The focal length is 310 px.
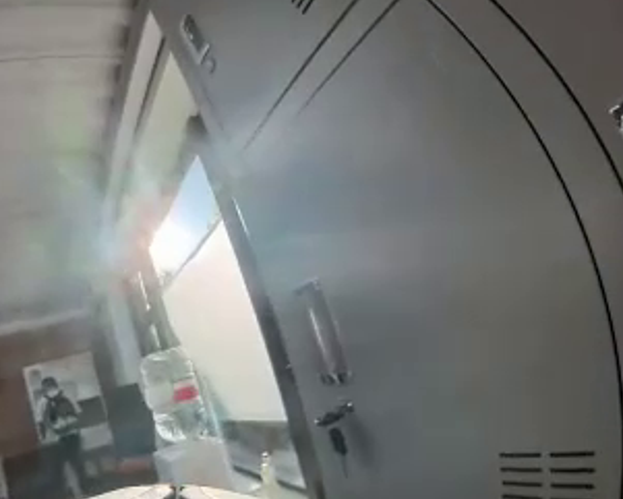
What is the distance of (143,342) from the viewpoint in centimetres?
313.8

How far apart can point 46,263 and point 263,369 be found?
9.469 feet

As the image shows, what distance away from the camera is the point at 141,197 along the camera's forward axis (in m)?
2.213

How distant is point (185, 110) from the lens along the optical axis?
1734 mm

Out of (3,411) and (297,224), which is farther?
(3,411)

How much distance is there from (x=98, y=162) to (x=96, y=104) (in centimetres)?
56.1

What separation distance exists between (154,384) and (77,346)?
3135mm

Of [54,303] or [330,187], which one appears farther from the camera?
[54,303]

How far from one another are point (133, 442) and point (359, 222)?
264.8 cm

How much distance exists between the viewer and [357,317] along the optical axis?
0.286m

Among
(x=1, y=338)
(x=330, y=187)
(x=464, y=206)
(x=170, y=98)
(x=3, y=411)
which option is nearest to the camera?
(x=464, y=206)

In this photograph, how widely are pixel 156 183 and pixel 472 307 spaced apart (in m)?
2.361

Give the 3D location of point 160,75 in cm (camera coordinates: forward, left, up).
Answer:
(146.0, 68.9, 93.8)

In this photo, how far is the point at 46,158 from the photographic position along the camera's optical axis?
1.682 meters

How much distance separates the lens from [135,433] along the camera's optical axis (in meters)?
1.941

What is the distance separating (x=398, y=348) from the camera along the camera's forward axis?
0.843ft

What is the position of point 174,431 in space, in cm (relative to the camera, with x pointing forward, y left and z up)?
(109.4, 54.3, -77.4)

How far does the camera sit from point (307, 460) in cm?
129.7

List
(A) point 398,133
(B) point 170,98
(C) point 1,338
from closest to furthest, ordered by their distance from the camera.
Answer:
1. (A) point 398,133
2. (B) point 170,98
3. (C) point 1,338

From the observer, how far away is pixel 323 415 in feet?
0.953

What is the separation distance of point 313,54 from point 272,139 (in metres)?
0.095

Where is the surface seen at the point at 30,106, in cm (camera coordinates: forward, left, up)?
(132.3, 148.9, 95.9)

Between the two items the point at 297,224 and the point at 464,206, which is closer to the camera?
the point at 464,206
